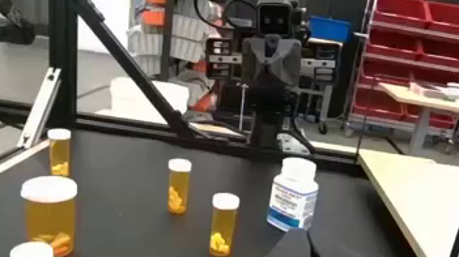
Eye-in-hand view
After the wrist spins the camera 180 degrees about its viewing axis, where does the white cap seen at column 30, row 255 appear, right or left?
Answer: Right.
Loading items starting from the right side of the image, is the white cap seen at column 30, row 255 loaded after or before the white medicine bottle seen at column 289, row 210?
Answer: After.
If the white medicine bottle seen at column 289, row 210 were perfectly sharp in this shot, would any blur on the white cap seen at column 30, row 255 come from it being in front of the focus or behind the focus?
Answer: In front of the focus.
